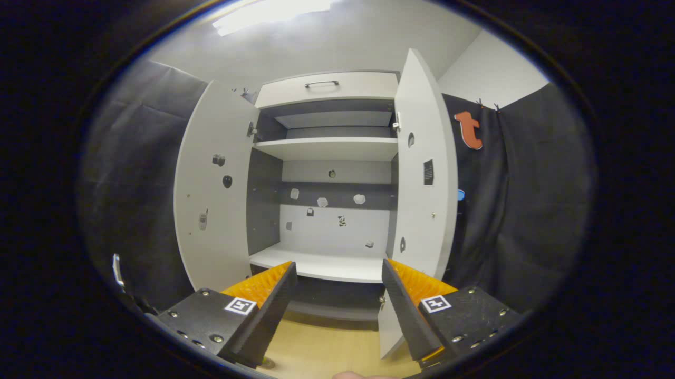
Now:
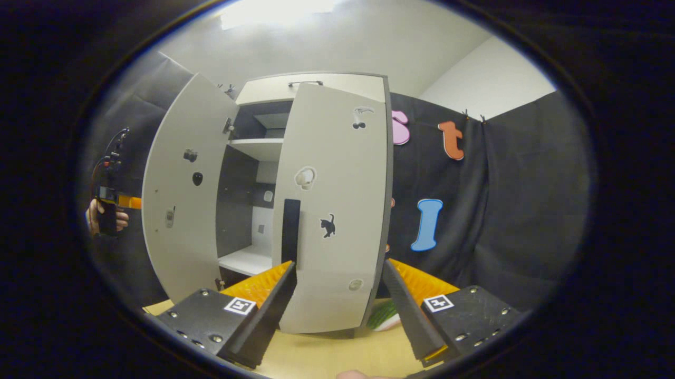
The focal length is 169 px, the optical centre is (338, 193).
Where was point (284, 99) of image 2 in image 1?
[303, 100]
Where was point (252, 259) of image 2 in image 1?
[281, 255]
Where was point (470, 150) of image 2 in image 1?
[488, 139]
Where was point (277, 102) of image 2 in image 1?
[296, 104]
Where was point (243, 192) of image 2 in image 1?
[270, 191]
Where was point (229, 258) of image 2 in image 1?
[260, 255]
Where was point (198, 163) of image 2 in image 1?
[226, 167]
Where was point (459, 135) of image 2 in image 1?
[475, 124]
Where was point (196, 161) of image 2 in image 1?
[225, 165]
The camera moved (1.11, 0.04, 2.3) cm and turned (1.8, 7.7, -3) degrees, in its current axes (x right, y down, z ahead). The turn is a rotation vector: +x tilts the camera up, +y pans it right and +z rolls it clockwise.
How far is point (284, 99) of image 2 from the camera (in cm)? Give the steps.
In image 1: (303, 100)
Lens distortion: too large to triangulate
Depth ≈ 43.8 cm
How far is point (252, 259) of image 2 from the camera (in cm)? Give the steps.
In image 1: (281, 255)
Lens distortion: too large to triangulate
Depth ≈ 52.6 cm
